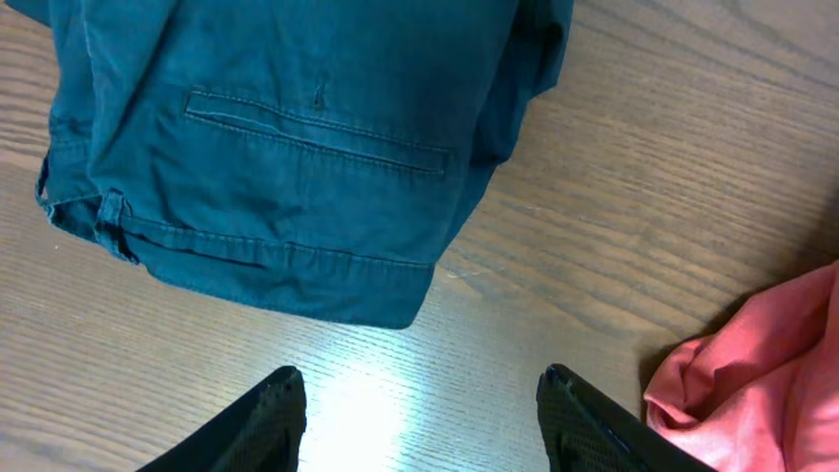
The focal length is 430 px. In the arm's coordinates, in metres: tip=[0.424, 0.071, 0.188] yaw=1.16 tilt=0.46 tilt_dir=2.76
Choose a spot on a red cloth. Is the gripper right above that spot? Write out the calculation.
Red cloth: at (741, 395)
Spot straight below the gripper: (423, 299)
Error right in the picture ≈ 0.194 m
Error up in the picture ≈ -0.060 m
Picture right, in the arm's axes = (cos(yaw), sin(yaw)) = (cos(1.16), sin(1.16)) = (0.399, 0.917)
Picture up, in the arm's axes = (-sin(yaw), cos(yaw)) = (-0.917, 0.399)
Move = error right × picture right + error up × picture up = 0.194 × (0.399, 0.917) + (-0.060) × (-0.917, 0.399) = (0.132, 0.154) m
Goal = tip + move = (0.424, 0.071) + (0.132, 0.154) = (0.556, 0.225) m
Distance to move = √(0.132² + 0.154²) = 0.203 m
Lined up (within 0.02 m)? 0.203 ≥ 0.02, so no
